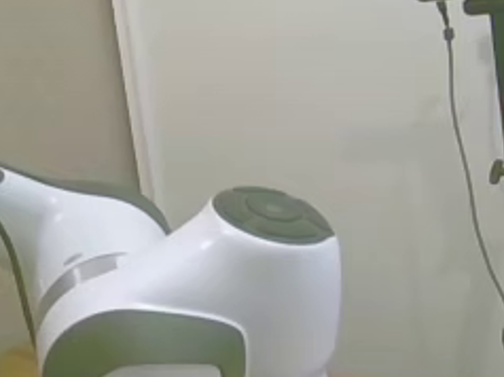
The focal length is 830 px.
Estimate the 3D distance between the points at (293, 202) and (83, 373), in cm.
15.1
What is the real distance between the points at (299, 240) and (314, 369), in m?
0.084
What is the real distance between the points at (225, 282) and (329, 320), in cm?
6.9
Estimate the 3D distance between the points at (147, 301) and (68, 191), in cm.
12.8
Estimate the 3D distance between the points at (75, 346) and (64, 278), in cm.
5.0
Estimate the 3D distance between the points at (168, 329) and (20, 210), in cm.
13.9
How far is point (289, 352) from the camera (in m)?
0.460
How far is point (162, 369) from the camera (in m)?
0.431
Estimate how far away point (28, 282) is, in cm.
52.8
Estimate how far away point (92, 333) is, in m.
0.426
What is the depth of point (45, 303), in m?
0.466
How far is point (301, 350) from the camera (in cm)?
46.3
